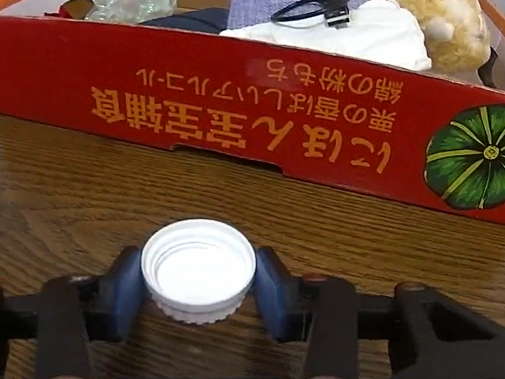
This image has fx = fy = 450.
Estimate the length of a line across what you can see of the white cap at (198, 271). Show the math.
Real span ≈ 3.4 cm
Edges: (198, 219), (198, 324)
Span in pixels = 324 − 219 = 105 px
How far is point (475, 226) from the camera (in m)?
0.187
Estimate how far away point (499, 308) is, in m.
0.147
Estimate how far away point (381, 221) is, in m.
0.192
